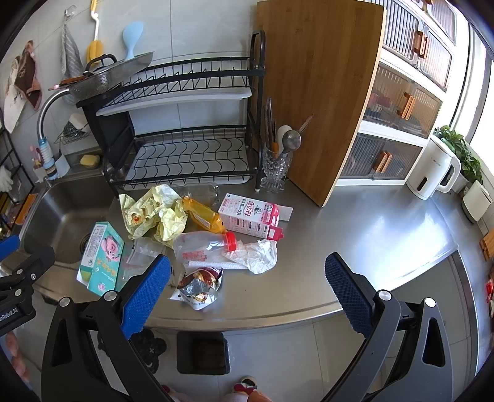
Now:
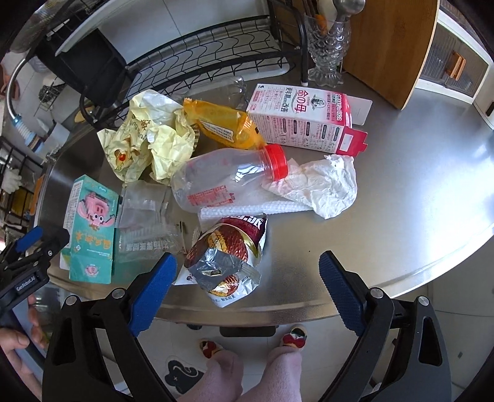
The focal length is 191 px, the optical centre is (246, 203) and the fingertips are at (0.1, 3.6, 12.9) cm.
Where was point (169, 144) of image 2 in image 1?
[172, 221]
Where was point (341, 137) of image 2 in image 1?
[268, 230]
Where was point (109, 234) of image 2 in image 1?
[115, 267]
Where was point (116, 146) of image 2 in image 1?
[134, 210]
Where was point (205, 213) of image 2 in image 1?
[191, 263]
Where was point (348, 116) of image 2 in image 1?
[275, 218]
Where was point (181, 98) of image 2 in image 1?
[178, 188]
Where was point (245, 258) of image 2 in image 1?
[211, 285]
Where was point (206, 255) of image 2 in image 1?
[191, 282]
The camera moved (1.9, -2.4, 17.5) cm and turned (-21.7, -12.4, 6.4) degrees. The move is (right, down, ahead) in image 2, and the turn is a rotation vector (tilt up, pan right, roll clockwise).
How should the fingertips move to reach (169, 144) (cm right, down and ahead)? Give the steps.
Same point in image 1: (172, 221)
Lens distortion: small
Without the rotation = (172, 221) rotated by (21.7, 12.4, -6.4) degrees = (214, 154)
Parallax in x = 214 − 169 = 45 px
Pixels from centre = 214 − 246 = -32 px
Depth = (focal length × move right − pixels from centre × move ahead) ÷ parallax = (191 × 1.9 − (-32) × 17.5) ÷ 45 = (362.9 − (-560)) ÷ 45 = 922.9 ÷ 45 = 20.5 cm
Right of the camera ≈ -9.2 cm
Down from the camera ≈ -7.0 cm
From the fingertips = (right, down, depth) − fingertips = (-9.2, -7.0, 20.5) − (0.1, 3.6, 12.9) = (-9.3, -10.6, 7.6) cm
If I closed now, would that point be between the fingertips? no
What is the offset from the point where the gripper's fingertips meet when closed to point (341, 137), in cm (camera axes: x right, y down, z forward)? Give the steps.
Same point in image 1: (268, 230)
Lens distortion: too large to triangulate
Estimated depth ≈ 18.3 cm
Right of the camera ≈ 10.5 cm
Down from the camera ≈ -7.3 cm
From the fingertips = (right, down, depth) − fingertips = (10.5, -7.3, 18.3) − (0.1, 3.6, 12.9) = (10.4, -10.9, 5.4) cm
If I closed now, would that point be between the fingertips? no
